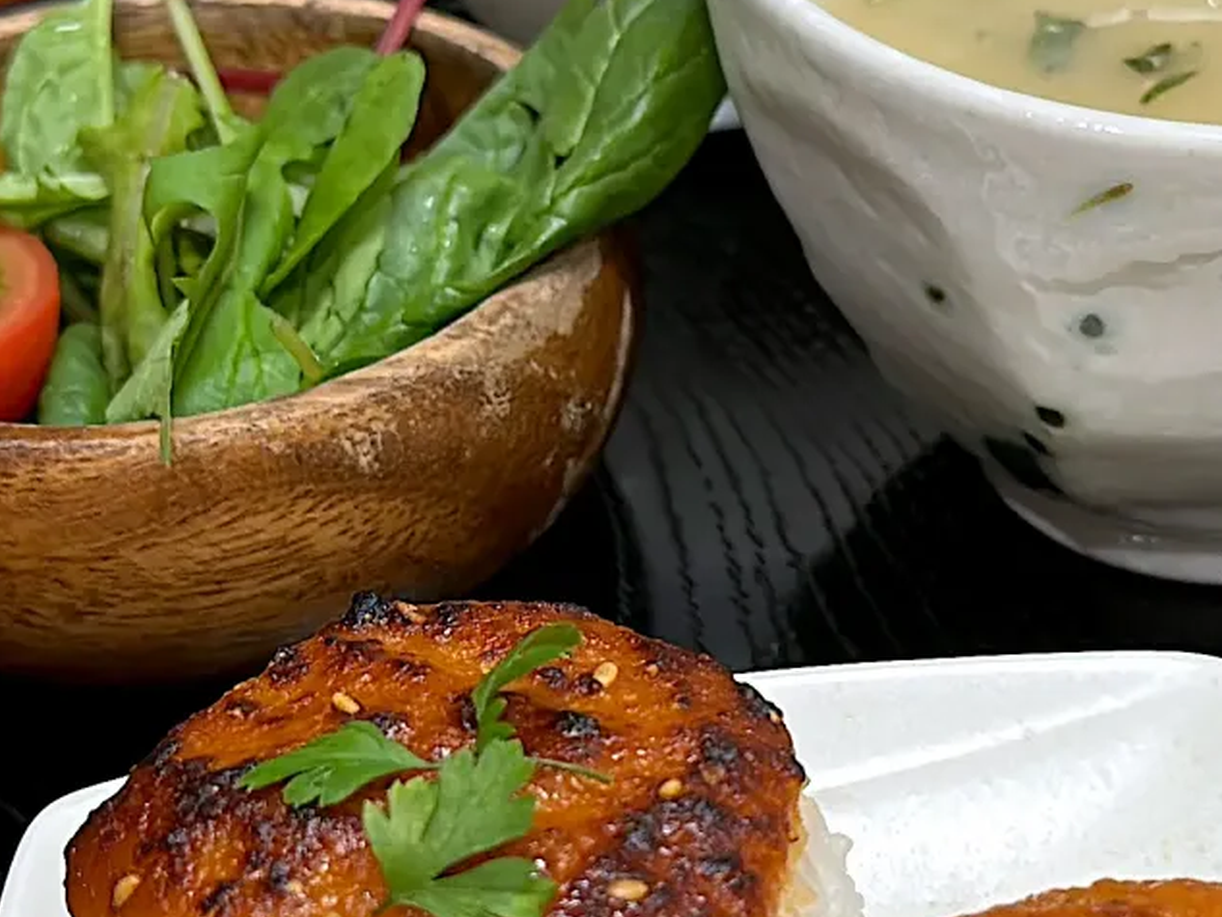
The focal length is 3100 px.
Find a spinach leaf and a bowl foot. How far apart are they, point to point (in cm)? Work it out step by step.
Spinach leaf: pixel (526, 166), depth ~ 39.1 cm
Bowl foot: pixel (1221, 545), depth ~ 38.9 cm
Offset across the image ~ 10.0 cm
Depth offset = 39.1 - 38.9 = 0.2 cm
Total distance = sqrt(offset across the image**2 + depth offset**2) = sqrt(10.0**2 + 0.2**2) = 10.0 cm
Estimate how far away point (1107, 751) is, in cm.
34.1
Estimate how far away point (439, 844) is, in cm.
27.4
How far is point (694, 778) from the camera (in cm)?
29.1
